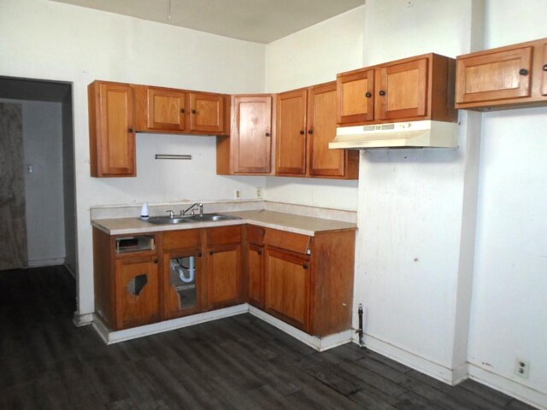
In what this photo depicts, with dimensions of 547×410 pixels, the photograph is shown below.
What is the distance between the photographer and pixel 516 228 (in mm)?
2566

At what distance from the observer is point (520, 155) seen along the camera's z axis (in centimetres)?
252

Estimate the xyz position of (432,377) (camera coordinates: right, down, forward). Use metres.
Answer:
(1.07, 1.15, 2.86)

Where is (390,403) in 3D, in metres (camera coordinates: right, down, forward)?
(0.70, 1.19, 2.57)

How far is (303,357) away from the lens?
10.4 ft

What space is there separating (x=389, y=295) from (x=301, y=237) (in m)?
0.79

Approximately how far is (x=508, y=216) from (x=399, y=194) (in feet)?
2.35

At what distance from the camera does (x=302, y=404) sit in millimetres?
2564

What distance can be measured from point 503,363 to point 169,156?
323 cm

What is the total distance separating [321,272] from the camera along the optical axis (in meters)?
3.26

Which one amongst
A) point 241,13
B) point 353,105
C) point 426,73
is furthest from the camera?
point 241,13

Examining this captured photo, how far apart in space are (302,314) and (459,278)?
122 cm

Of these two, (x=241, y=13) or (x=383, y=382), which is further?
(x=241, y=13)

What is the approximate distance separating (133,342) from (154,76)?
2.39 meters

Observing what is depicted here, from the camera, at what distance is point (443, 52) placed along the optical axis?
8.96 ft

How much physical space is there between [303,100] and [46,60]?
217 cm

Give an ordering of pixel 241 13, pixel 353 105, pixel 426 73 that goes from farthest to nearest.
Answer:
pixel 241 13, pixel 353 105, pixel 426 73

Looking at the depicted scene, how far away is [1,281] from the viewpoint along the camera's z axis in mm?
5141

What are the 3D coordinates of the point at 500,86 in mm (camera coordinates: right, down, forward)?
(1223, -638, 2305)

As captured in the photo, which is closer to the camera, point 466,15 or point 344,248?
point 466,15

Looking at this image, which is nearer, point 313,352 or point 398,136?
point 398,136

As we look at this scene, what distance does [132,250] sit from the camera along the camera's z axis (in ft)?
11.3

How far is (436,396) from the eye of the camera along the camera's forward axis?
263 cm
